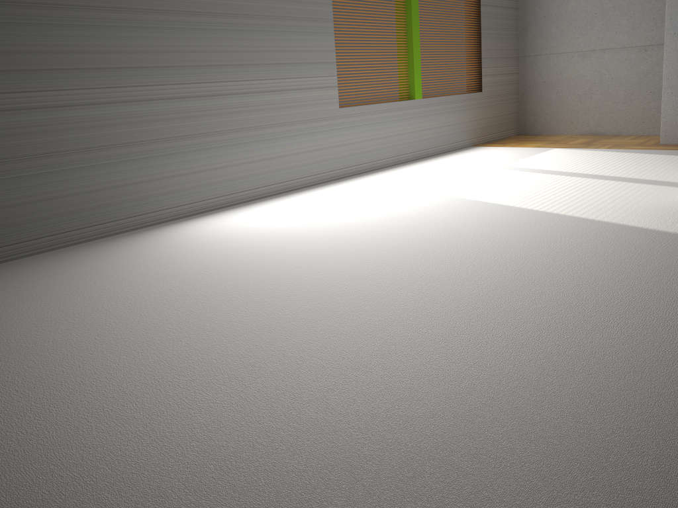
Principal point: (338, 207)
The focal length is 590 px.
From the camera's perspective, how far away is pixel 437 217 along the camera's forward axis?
378 cm

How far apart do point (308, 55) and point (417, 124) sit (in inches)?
71.4

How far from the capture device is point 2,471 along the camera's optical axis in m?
1.45

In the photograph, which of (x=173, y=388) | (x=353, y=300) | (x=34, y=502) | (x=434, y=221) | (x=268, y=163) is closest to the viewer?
(x=34, y=502)

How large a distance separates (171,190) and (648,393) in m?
3.37

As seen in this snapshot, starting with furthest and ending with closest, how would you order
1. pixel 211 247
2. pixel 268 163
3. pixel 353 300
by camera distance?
pixel 268 163 → pixel 211 247 → pixel 353 300

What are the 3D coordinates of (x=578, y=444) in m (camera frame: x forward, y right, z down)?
(1.40, 0.57, 0.57)

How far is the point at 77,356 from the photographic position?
2079mm

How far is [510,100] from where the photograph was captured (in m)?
8.12

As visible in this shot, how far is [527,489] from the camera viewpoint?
1.26m

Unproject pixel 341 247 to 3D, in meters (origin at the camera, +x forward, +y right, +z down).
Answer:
(3.23, 0.01, 0.22)

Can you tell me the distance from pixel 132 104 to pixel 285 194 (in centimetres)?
153

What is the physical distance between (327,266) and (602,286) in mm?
1244

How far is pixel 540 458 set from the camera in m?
1.36

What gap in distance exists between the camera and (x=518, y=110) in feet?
27.4

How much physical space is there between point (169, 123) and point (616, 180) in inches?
134

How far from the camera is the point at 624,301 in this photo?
222cm

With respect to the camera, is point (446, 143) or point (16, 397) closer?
point (16, 397)

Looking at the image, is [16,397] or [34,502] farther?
[16,397]

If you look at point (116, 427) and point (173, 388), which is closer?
point (116, 427)

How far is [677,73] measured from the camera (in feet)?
20.2

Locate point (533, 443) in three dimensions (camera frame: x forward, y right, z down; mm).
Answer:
(1415, 471, 572)

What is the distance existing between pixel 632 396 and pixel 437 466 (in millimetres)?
619
